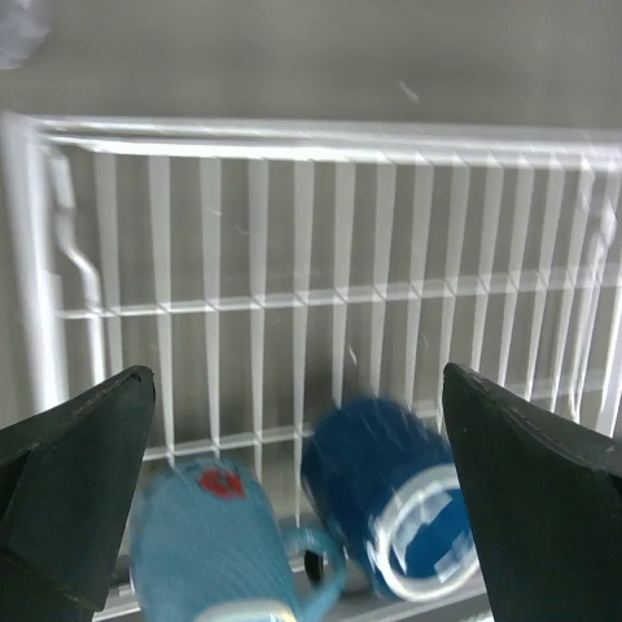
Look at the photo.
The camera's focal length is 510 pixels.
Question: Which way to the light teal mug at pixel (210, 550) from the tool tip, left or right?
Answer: Relative to my fingers, the light teal mug at pixel (210, 550) is on my left.

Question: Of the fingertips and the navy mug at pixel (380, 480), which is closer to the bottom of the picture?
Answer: The navy mug at pixel (380, 480) is nearer the bottom of the picture than the fingertips.

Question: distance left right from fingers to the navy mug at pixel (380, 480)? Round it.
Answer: The arm's lateral step to align the jaws with the navy mug at pixel (380, 480) is 4 centimetres right.

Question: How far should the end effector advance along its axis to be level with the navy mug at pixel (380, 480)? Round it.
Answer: Along the gripper's pointing direction, the navy mug at pixel (380, 480) lies ahead of the fingertips by 2 centimetres.

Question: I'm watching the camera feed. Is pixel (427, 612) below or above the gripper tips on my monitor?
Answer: In the photo, pixel (427, 612) is below the gripper tips.

